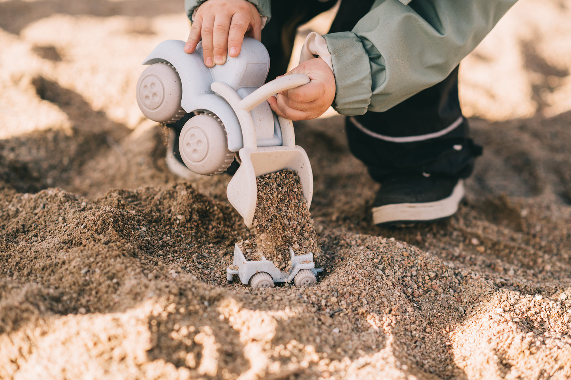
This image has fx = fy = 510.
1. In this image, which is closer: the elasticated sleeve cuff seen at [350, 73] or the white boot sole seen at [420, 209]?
the elasticated sleeve cuff
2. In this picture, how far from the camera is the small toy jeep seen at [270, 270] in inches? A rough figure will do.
16 inches
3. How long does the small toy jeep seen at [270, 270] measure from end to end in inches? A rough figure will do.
3 inches
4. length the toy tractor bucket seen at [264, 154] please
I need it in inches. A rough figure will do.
4 inches
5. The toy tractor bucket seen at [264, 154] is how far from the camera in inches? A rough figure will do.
15 inches
